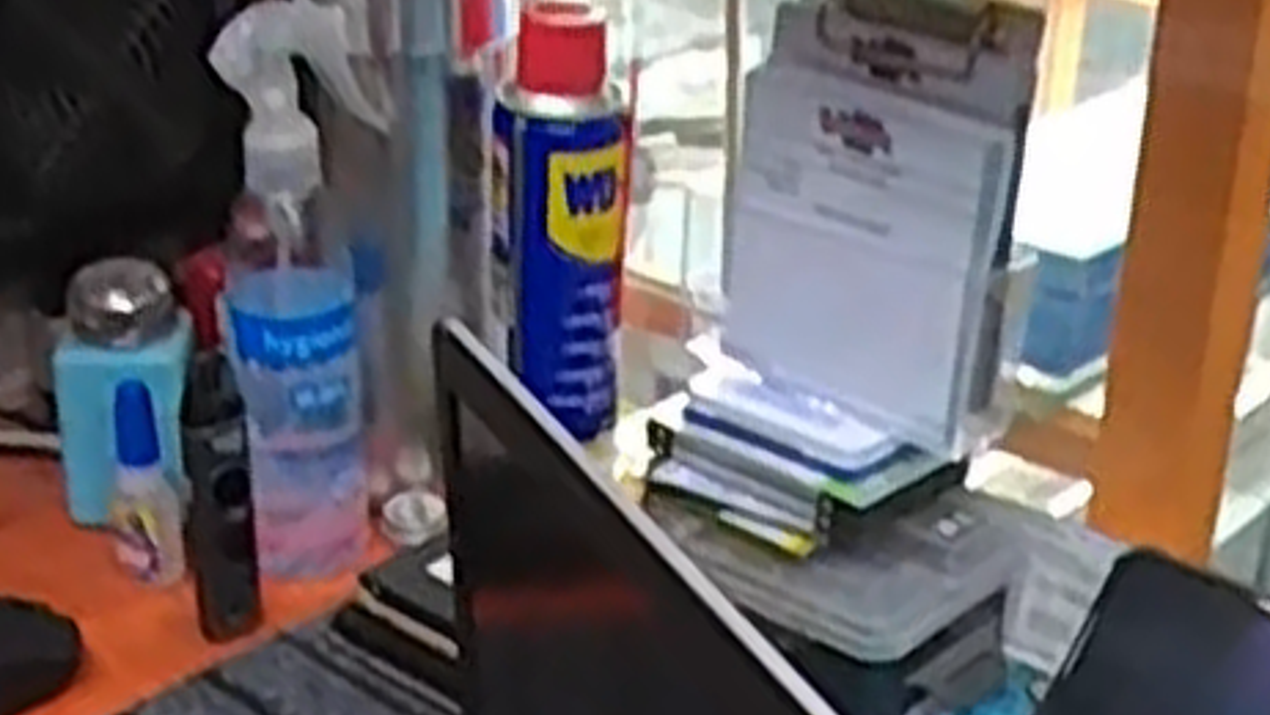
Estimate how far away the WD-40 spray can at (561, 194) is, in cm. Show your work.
Edge pixels: (570, 0), (570, 434)
Actual size ≈ 16.6 cm
Size in pixels = 434 - 0 = 434 px
Focal length ≈ 1890 px
Depth = focal length * actual size / size in pixels = 1890 * 16.6 / 434 = 72.3 cm
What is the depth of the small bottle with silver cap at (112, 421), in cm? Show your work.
Edge pixels: (136, 256), (128, 572)
Actual size ≈ 12.5 cm
Size in pixels = sqrt((136 - 128)^2 + (572 - 256)^2) = 316 px
Depth = focal length * actual size / size in pixels = 1890 * 12.5 / 316 = 74.8 cm
